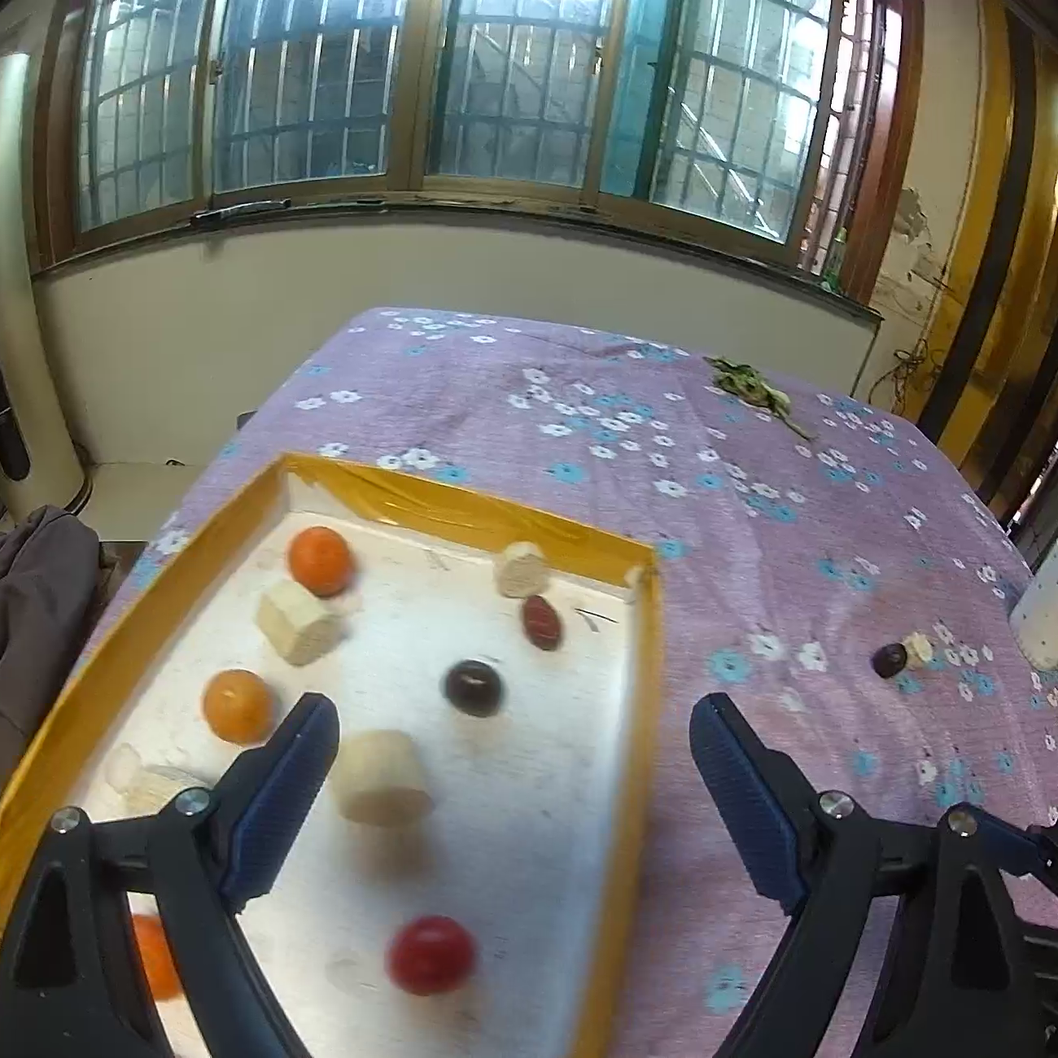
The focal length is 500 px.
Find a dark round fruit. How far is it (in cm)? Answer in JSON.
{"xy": [472, 688], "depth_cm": 21.0}
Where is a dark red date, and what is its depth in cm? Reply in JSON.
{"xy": [539, 623], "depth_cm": 24.6}
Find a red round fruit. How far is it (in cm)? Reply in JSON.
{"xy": [432, 954], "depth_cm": 12.4}
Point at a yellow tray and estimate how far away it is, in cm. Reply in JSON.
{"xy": [645, 652], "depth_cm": 22.3}
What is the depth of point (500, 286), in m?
1.12
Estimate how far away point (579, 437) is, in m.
0.41
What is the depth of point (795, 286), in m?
1.04
